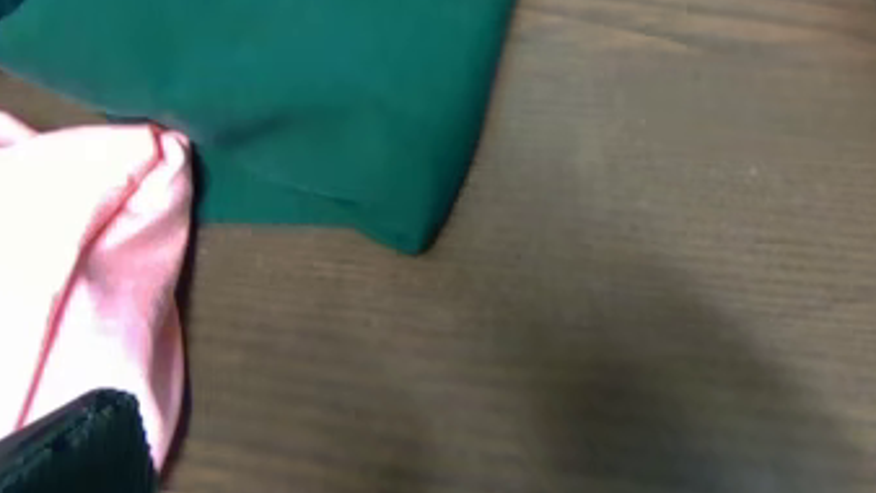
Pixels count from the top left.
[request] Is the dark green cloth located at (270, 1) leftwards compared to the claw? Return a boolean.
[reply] true
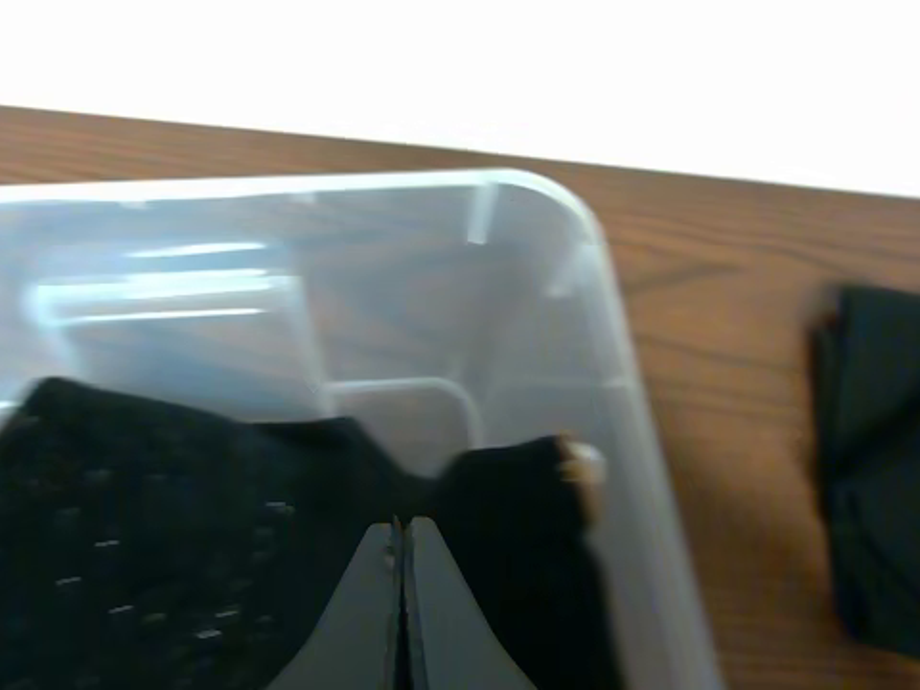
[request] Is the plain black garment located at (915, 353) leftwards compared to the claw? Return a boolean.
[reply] false
